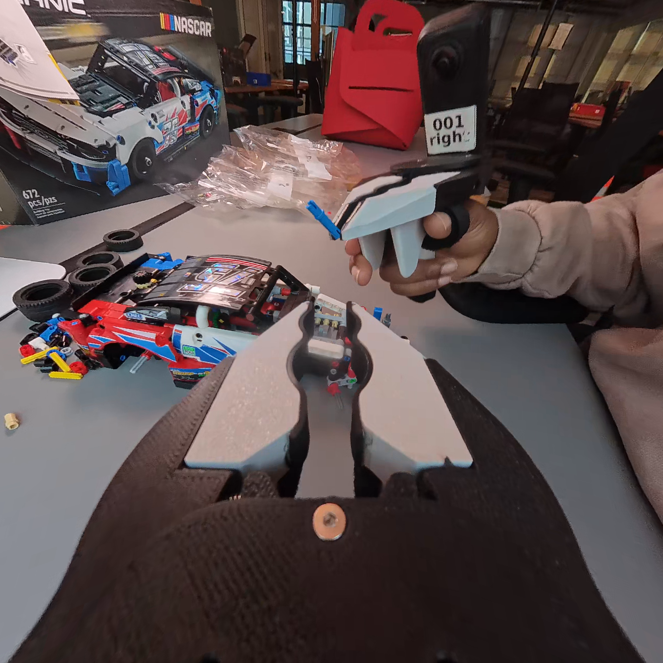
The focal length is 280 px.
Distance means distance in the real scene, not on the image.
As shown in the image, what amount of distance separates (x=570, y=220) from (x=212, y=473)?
349 mm

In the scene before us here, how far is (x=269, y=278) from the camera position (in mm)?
235

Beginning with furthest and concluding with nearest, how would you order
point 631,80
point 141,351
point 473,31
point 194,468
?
point 631,80, point 141,351, point 473,31, point 194,468

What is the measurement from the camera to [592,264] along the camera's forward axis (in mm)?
274

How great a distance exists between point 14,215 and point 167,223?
194 millimetres

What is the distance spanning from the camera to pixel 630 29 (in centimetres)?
440.2

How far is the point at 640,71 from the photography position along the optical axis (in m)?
4.423

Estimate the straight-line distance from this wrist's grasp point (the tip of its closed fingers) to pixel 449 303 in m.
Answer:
0.239

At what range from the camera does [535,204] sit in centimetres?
27.3

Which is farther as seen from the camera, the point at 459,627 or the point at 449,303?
the point at 449,303

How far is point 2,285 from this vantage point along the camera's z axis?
11.62 inches

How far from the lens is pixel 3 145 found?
1.147 ft

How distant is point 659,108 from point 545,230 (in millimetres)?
1021

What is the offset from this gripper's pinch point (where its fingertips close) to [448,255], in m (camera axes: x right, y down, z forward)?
(0.104, -0.053, 0.094)

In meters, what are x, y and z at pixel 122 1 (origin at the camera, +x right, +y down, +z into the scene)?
(-0.288, -0.454, 0.383)

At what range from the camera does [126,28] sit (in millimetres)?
397

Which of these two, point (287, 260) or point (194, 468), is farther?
point (287, 260)

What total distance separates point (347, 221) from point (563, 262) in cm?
24.2

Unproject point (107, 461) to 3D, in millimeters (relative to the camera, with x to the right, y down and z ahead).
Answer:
(-146, 85, 181)

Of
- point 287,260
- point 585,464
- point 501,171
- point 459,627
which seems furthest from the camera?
point 501,171

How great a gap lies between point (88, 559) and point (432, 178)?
0.224 metres

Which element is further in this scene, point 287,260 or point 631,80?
point 631,80

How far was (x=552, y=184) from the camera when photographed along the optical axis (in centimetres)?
80.1

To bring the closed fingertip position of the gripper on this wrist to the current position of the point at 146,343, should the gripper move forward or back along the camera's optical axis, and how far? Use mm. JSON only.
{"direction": "forward", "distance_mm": 51}

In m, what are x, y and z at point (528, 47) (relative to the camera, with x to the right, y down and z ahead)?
(3.355, -4.843, 4.737)

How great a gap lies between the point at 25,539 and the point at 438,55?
0.384 meters

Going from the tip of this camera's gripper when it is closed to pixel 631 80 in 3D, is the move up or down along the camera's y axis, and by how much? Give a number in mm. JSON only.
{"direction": "up", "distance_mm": 4028}
